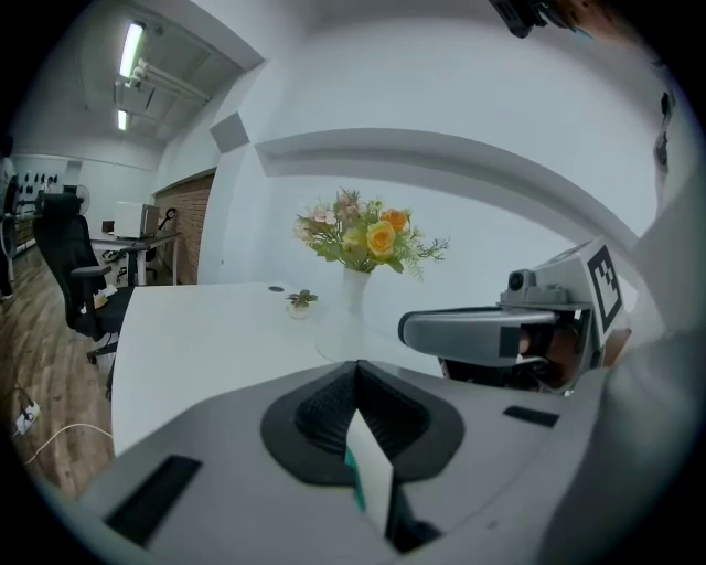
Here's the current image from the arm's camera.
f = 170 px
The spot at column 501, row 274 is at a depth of 49.4 cm.
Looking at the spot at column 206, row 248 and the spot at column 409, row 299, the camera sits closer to the spot at column 409, row 299.
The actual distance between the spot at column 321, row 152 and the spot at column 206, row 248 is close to 98.4 cm.
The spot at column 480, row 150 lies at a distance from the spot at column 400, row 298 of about 61.8 cm.
